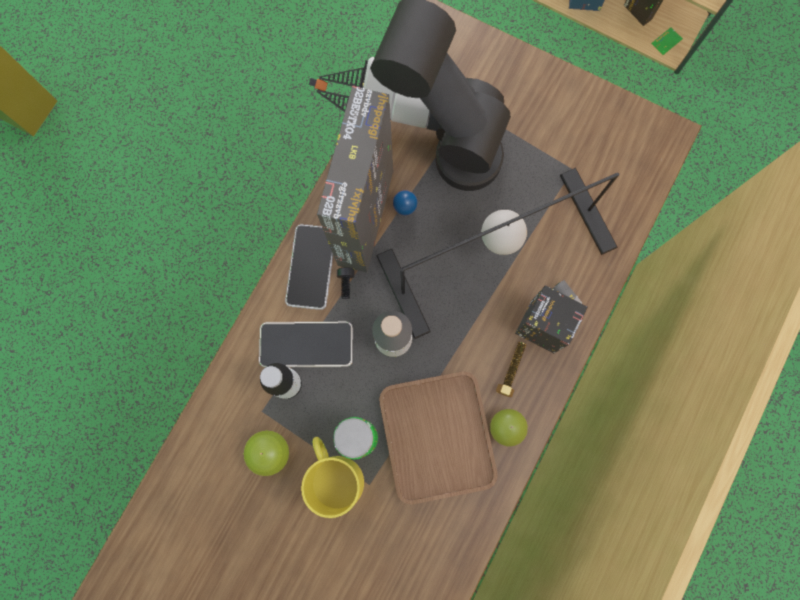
What's the camera depth reading for the box @ (551, 320)? Measure in centimeters. -> ~109.0 cm
Which of the jar @ (355, 438) and point (443, 351) is at the front, depth-wise? -> the jar @ (355, 438)
Estimate the camera's range to the phone @ (309, 269). Measure in centimeters. -> ~122.5 cm
Can you tell how far point (434, 412) is from the camera? Measure in centimeters. -> ~118.1 cm
How far is point (105, 121) from me, looking through this camera? Measure in centimeters. -> ~215.4 cm
What's the depth of point (772, 33) in this frame? Measure in centimeters. -> ~218.6 cm
Depth of point (216, 469) from the viewer? Measure in centimeters. -> ~117.0 cm
